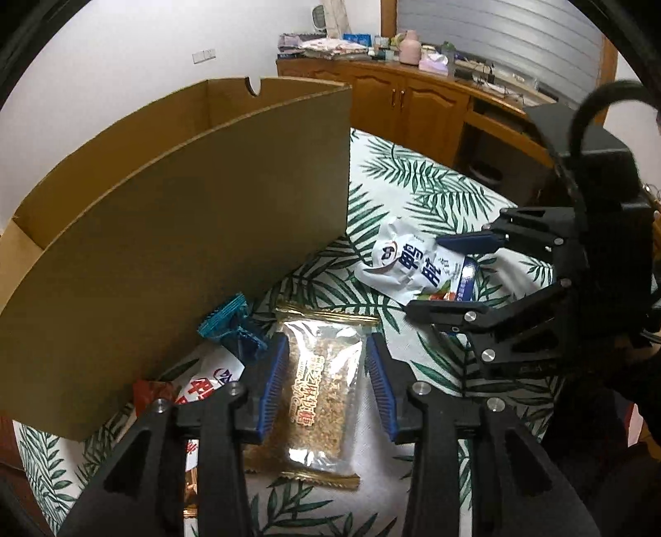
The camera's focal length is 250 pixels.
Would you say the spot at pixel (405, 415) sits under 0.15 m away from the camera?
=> yes
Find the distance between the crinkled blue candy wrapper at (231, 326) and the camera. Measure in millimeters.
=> approximately 143 mm
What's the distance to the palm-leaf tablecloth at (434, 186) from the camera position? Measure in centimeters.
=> approximately 25.9 cm
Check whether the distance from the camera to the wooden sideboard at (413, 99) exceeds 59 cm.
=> yes
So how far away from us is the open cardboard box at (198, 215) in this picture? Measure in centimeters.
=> approximately 9.9 cm
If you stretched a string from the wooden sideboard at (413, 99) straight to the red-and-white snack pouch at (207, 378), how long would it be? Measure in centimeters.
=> approximately 142.3 cm
